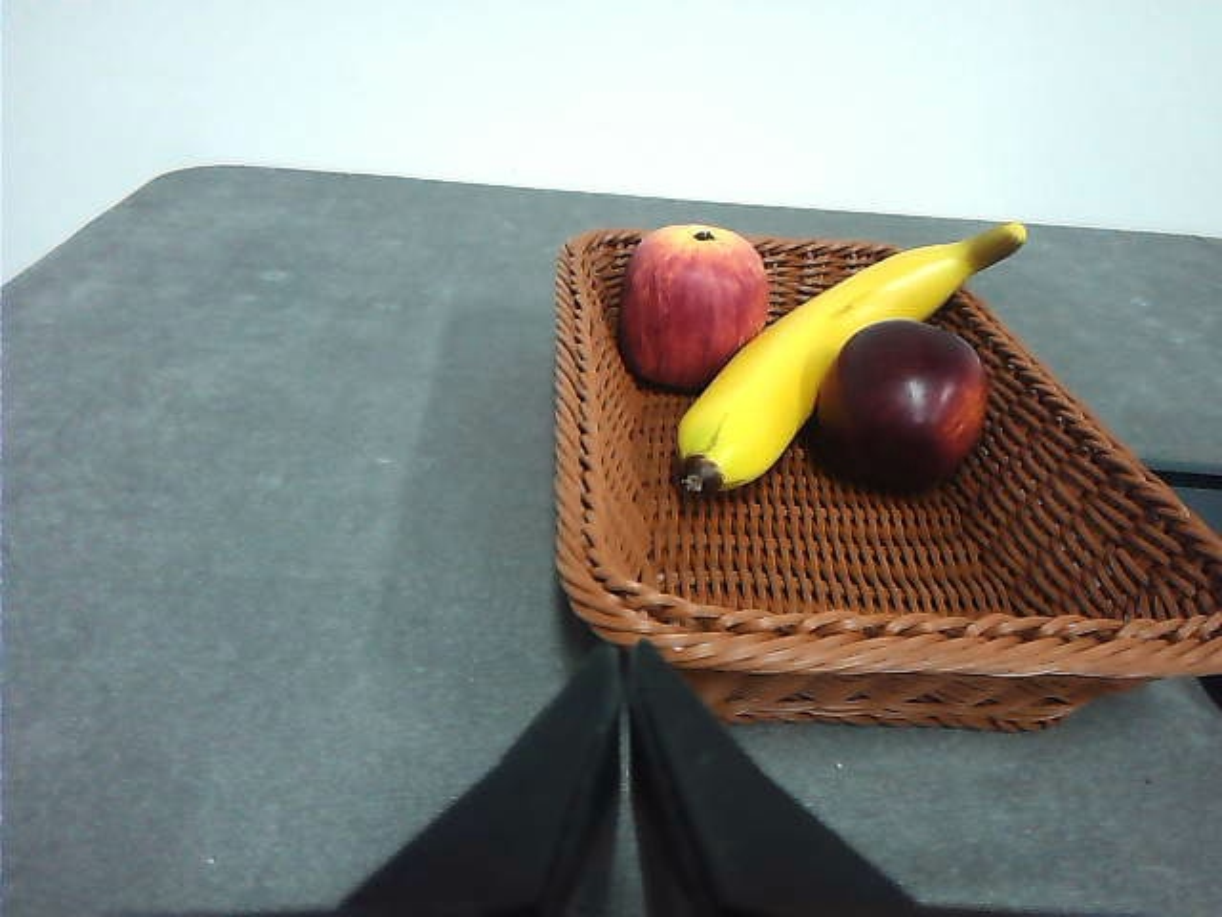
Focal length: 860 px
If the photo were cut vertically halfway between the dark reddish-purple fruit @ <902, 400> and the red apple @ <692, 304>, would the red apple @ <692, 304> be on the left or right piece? left
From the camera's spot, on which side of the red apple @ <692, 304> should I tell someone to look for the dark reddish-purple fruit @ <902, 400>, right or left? right
